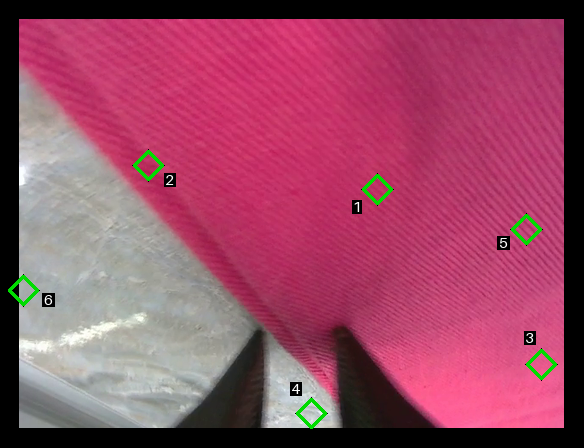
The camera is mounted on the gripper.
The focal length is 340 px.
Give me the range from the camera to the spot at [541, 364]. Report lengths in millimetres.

114

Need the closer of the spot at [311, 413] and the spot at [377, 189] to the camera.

spot at [377, 189]

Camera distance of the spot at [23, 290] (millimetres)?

78

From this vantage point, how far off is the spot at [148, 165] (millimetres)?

58

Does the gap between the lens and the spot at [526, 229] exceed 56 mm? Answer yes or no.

Yes.

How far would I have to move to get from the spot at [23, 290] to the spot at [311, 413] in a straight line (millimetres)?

105

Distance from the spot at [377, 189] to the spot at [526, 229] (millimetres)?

38

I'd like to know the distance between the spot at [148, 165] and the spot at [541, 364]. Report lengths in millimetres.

137

